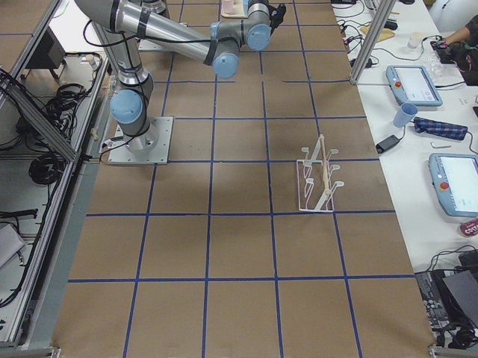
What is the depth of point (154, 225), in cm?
104.2
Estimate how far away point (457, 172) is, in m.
1.199
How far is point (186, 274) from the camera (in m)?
0.955
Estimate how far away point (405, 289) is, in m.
0.921
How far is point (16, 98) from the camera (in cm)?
146.1
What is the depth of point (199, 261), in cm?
97.6
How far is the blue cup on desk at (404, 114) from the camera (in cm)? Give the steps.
Edge pixels: (396, 124), (412, 103)
Physical size ≈ 12.2 cm
Apparent size = √((412 - 396)² + (124 - 103)²) = 26 px
Focal length ≈ 280 px
Distance from the camera = focal length × physical size / apparent size = 280 × 12.2 / 26 = 131.4 cm
